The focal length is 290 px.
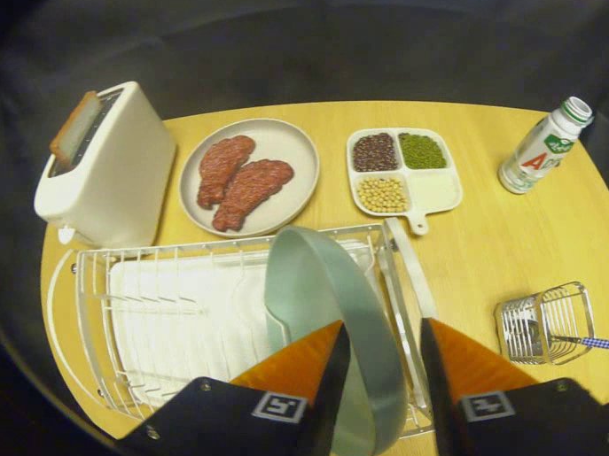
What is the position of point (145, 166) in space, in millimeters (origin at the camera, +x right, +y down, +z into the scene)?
(-227, -89, 351)

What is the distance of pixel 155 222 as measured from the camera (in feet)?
1.221

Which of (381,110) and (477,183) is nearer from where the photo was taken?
(477,183)

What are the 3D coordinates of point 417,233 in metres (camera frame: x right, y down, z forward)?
(0.133, 0.008, 0.326)

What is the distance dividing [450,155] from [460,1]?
1.139 ft

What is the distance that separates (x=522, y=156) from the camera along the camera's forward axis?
29.6cm

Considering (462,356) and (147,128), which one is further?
(147,128)

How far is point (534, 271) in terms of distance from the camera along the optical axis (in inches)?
11.69

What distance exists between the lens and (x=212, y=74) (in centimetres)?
46.8

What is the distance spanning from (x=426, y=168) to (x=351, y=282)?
30.7cm

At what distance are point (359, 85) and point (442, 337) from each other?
0.567 m

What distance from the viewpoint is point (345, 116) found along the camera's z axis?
1.490ft

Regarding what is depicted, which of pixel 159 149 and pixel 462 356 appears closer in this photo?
pixel 462 356

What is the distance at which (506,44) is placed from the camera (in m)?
0.367

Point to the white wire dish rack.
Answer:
(169, 314)

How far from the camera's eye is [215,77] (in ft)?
1.563

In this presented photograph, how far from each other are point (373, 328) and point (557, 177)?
0.499 m

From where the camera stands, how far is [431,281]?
0.316m
